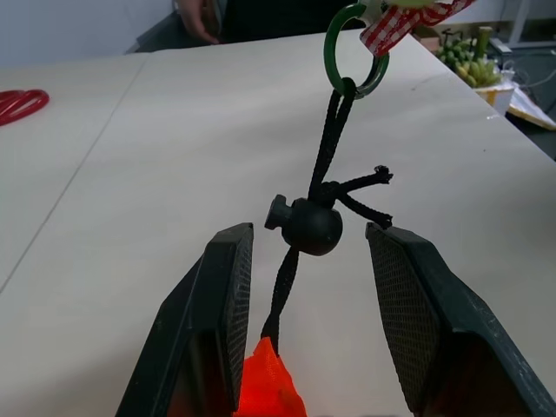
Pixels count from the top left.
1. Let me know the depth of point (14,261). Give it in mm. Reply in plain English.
223mm.
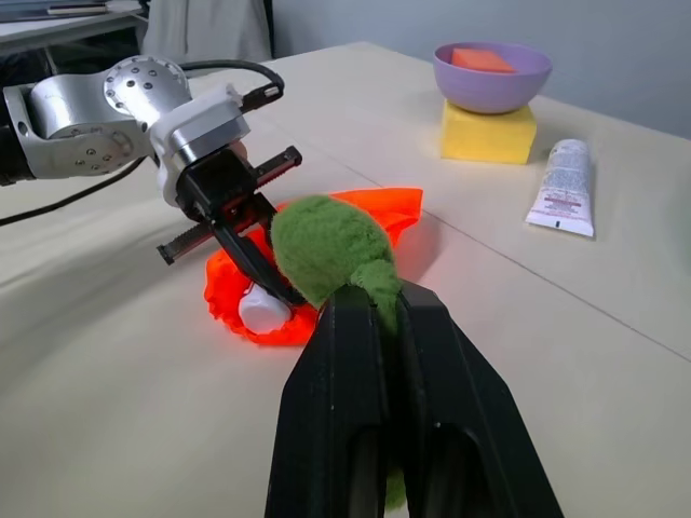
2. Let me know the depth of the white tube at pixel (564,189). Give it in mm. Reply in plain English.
423mm.
